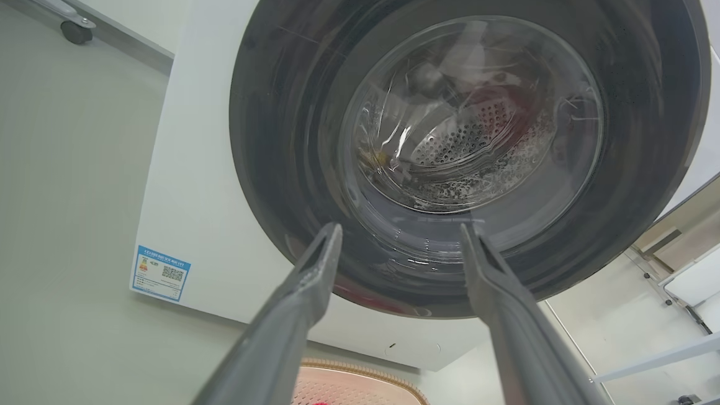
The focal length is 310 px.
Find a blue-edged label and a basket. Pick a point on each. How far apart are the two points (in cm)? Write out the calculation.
Blue-edged label: pixel (161, 270), depth ≈ 46.1 cm
Basket: pixel (362, 391), depth ≈ 49.2 cm
Gap in the image plane ≈ 36.9 cm
Depth gap = 49.2 - 46.1 = 3.1 cm
Distance = sqrt(gap in the image plane^2 + depth gap^2) = sqrt(36.9^2 + 3.1^2) = 37.0 cm
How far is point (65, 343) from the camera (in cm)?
39.0
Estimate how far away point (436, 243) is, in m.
0.43
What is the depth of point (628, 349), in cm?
148.1
